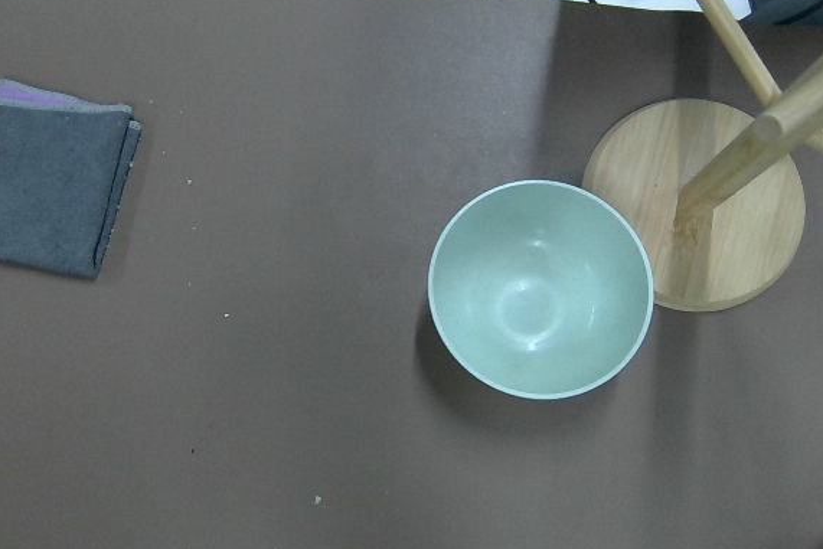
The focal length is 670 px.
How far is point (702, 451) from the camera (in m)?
0.430
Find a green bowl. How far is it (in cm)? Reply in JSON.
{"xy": [541, 288], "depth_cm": 44.1}
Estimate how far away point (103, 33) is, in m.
0.500
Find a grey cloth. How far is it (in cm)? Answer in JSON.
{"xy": [41, 188], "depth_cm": 46.8}
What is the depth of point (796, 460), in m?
0.427
